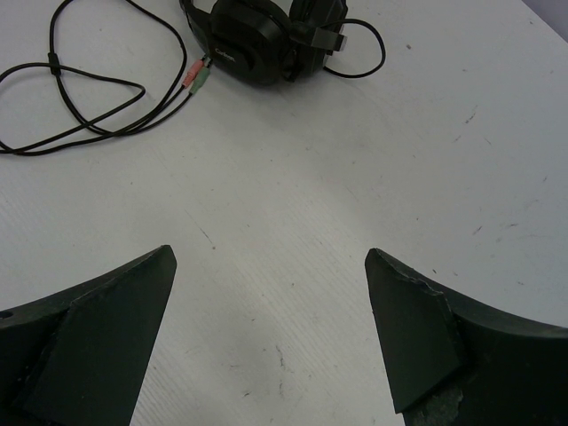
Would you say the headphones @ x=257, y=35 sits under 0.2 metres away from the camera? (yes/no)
no
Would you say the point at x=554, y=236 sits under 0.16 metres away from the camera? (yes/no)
no
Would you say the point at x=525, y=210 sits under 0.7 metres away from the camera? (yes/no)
yes
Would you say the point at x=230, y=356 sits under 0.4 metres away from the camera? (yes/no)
yes
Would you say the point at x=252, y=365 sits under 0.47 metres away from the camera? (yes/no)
yes
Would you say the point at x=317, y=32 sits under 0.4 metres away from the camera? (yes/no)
yes
